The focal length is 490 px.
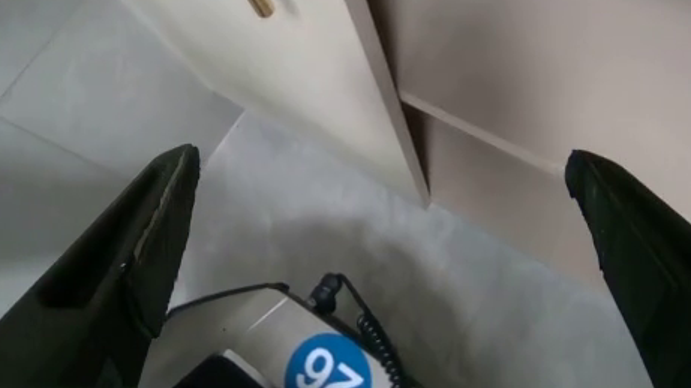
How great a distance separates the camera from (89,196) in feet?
2.395

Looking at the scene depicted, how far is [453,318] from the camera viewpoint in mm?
722

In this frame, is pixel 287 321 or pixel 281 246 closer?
pixel 287 321

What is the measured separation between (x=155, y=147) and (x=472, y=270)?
0.543 meters

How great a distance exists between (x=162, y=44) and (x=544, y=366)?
0.717 m

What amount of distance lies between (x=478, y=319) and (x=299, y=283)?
0.289 meters

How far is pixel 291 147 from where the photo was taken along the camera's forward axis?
0.855 metres

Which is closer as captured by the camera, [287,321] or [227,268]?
[287,321]

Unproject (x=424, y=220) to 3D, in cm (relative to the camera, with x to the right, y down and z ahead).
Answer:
(12.2, 4.1, 76.4)

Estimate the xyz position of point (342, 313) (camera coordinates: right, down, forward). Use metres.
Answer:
(-0.006, 0.142, 0.582)

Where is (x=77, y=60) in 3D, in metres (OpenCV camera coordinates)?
(-0.350, -0.174, 0.616)

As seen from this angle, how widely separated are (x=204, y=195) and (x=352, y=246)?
0.299 m

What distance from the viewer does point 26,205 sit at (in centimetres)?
65.0

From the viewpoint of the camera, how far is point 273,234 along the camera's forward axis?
0.831m

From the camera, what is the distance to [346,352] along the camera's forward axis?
527 mm

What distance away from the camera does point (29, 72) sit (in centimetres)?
57.4

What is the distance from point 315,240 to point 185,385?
0.313 meters

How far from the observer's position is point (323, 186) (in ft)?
2.702

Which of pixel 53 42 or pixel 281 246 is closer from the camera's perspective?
pixel 53 42

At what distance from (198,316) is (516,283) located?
1.449ft

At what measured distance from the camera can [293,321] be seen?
552mm
